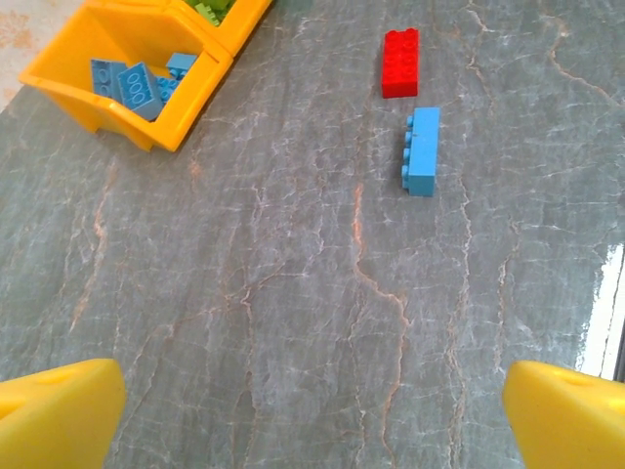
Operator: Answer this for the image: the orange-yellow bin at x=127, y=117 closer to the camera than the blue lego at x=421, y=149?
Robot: No
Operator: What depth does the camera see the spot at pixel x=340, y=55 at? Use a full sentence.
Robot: Along the camera's viewing axis, the spot at pixel x=340, y=55 is 39.6 cm out.
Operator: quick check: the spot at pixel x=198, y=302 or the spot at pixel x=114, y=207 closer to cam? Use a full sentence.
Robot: From the camera's viewpoint, the closer of the spot at pixel x=198, y=302 and the spot at pixel x=114, y=207 is the spot at pixel x=198, y=302.
